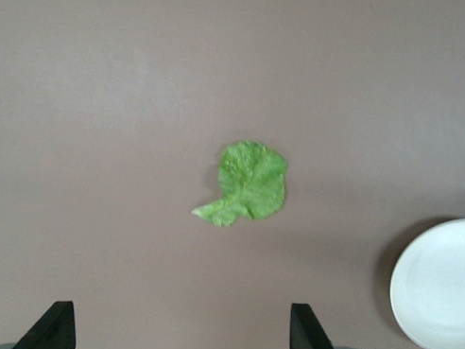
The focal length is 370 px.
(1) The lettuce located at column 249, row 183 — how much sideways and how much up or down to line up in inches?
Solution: 3.2 inches to the right / 1.1 inches up
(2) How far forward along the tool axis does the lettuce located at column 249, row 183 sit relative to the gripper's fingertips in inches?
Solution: 17.2 inches
